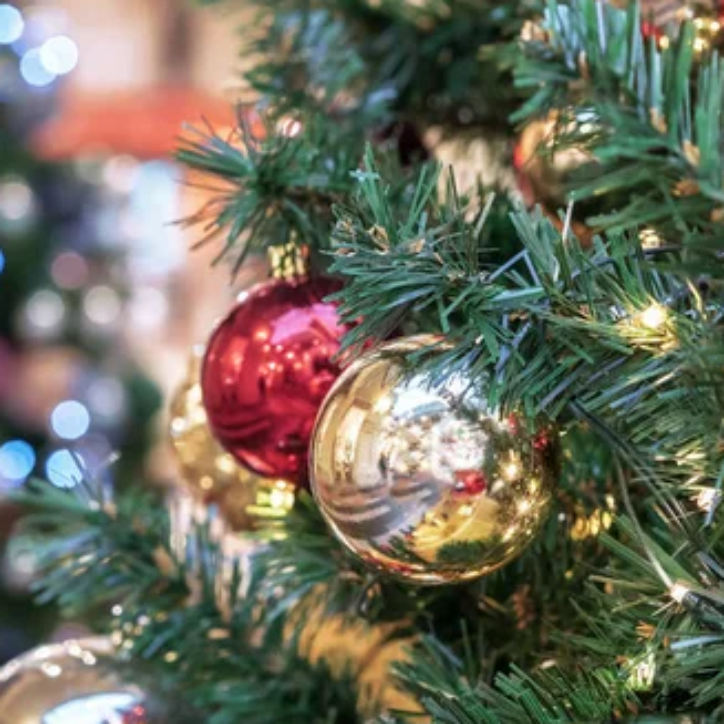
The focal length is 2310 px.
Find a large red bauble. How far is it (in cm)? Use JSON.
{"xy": [273, 373], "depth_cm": 82.3}
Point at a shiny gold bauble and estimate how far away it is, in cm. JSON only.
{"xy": [428, 470], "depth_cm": 71.4}
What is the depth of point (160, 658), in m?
0.92
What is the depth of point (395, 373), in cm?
71.8
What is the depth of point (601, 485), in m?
0.84
